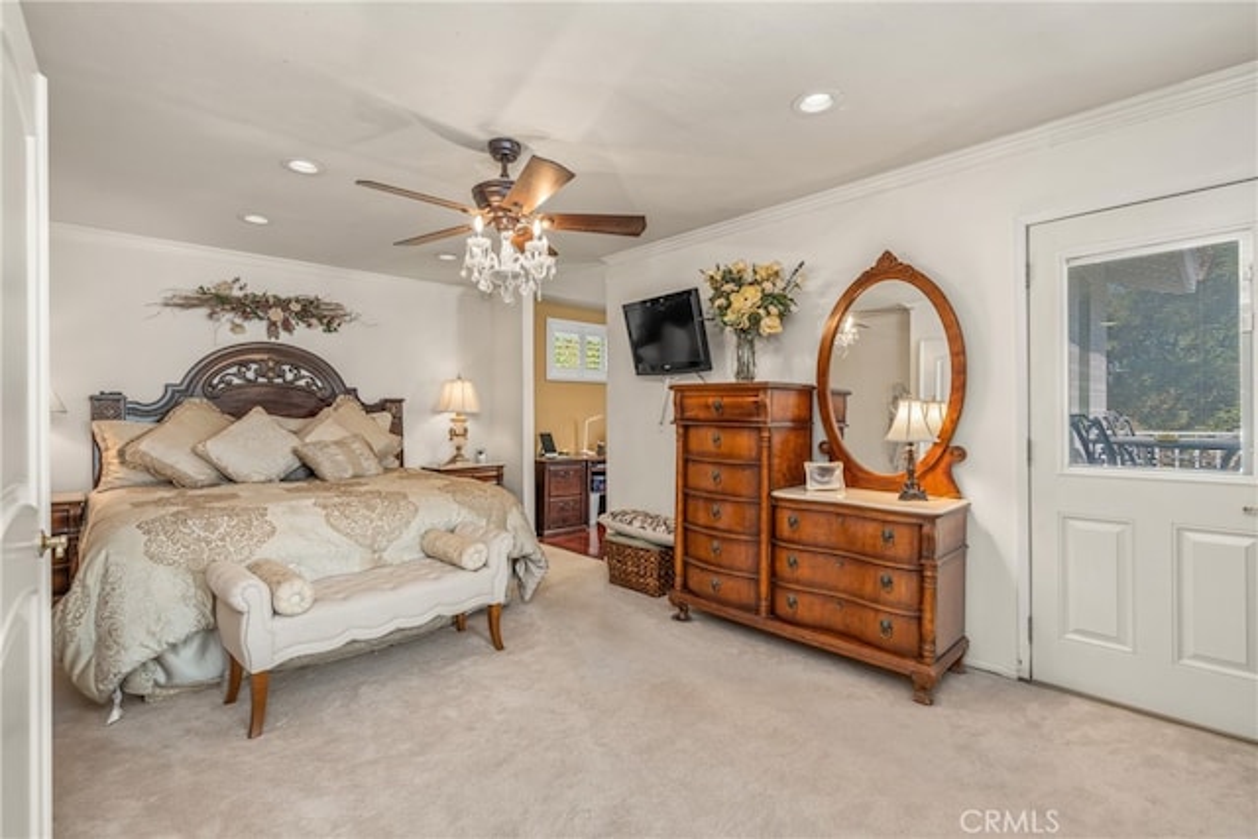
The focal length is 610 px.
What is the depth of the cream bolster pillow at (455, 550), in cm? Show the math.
Endpoints: (420, 541), (488, 558)
Actual size ≈ 36.8 cm
Size in the image = √((488 − 420)² + (558 − 541)²) = 70 px
Distance = focal length × actual size ÷ size in the image = 610 × 36.8 ÷ 70 = 320.7 cm
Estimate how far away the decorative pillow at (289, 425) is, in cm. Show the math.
Endpoints: (272, 417), (311, 420)
Actual size ≈ 30.4 cm
Size in the image = √((311 − 272)² + (420 − 417)²) = 39 px
Distance = focal length × actual size ÷ size in the image = 610 × 30.4 ÷ 39 = 475.5 cm
